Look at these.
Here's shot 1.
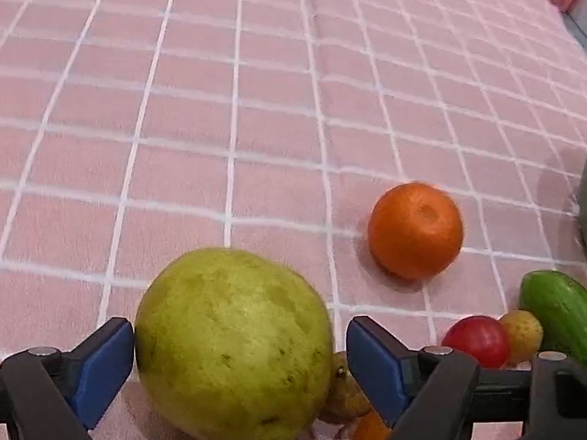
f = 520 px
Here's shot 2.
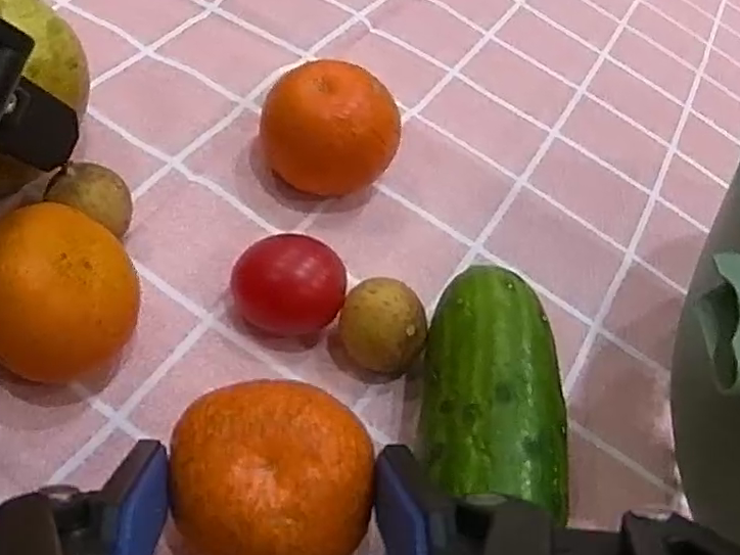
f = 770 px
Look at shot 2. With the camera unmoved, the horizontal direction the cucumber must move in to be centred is left.
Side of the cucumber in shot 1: right.
